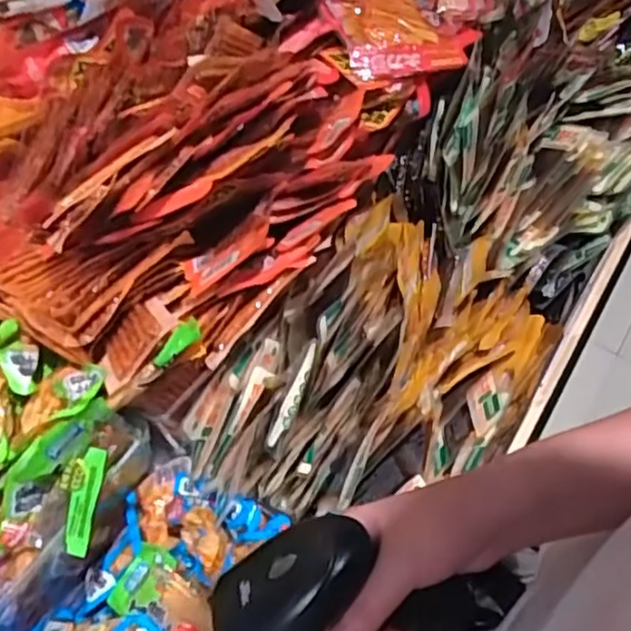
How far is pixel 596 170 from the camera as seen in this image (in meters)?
0.661

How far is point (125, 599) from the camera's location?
56.2 cm

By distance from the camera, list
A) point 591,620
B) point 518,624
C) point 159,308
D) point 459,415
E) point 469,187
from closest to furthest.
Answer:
point 591,620 → point 518,624 → point 159,308 → point 459,415 → point 469,187

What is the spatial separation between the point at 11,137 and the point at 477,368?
0.415m

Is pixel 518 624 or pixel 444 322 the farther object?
pixel 444 322

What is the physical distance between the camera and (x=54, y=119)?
529 millimetres

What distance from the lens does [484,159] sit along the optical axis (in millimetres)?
732

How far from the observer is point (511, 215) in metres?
0.668

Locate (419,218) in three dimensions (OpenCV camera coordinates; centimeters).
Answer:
(11.1, -10.4, 71.2)

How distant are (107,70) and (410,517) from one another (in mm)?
389

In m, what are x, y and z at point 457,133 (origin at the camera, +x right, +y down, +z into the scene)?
(0.145, -0.186, 0.671)

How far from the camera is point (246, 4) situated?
0.612m

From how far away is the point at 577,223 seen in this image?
67.5 centimetres

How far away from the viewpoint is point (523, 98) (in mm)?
729

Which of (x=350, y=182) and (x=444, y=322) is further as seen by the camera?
(x=444, y=322)

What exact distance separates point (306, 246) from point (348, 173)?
8.5 centimetres

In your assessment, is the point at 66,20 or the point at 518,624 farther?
the point at 66,20

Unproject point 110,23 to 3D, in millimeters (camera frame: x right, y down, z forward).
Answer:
(-155, -227, 546)

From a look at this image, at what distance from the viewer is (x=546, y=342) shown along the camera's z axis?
67.4cm

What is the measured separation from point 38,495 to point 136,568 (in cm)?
11.3

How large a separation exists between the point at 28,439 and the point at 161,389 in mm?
92

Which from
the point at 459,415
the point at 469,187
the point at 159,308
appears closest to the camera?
the point at 159,308

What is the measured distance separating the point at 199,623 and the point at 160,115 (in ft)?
1.259
